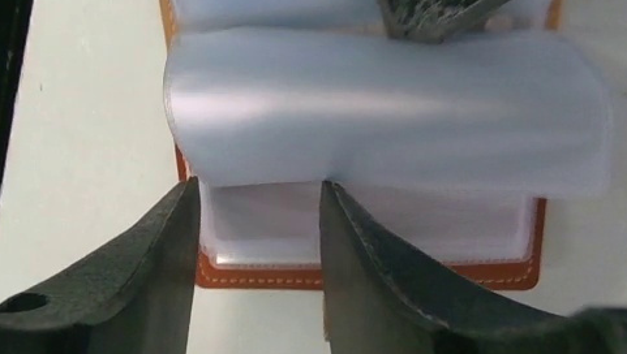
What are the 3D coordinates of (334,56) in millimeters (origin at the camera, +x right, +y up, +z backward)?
(5, 30, -139)

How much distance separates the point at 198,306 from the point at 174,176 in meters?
0.047

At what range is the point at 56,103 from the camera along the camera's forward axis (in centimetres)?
15.9

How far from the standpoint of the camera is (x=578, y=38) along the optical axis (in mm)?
152

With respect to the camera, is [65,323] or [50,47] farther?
[50,47]

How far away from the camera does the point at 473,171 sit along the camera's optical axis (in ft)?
0.482

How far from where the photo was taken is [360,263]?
0.306 ft

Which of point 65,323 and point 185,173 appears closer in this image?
point 65,323

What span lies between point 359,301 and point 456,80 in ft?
0.230

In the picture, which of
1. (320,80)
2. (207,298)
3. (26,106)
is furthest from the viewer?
(207,298)

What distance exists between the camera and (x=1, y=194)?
0.170 metres

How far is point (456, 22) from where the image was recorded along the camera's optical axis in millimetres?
125

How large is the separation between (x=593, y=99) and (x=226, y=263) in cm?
10.7

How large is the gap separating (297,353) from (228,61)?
10.6 cm

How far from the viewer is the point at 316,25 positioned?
0.148 m

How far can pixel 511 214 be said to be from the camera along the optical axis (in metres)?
0.161

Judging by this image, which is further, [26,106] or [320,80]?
[26,106]

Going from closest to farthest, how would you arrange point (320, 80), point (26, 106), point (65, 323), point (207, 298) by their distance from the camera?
point (65, 323), point (320, 80), point (26, 106), point (207, 298)

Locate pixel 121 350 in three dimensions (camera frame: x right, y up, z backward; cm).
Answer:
(-2.3, -2.0, -6.6)

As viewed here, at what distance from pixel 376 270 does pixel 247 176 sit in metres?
0.063

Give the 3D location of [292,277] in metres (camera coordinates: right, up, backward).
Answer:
(-0.007, -0.031, -0.176)

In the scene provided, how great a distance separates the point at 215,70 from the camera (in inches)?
5.37

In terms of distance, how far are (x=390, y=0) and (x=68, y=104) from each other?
0.097 m
